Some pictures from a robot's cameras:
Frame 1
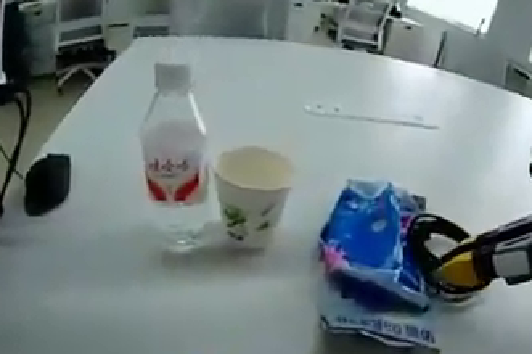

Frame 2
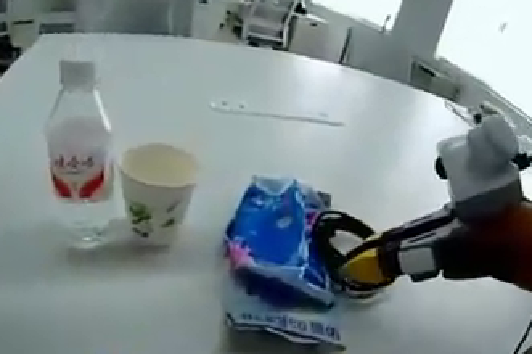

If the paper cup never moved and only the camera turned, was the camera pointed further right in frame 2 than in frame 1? yes
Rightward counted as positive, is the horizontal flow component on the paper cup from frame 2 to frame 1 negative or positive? positive
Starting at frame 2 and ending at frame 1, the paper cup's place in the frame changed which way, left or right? right
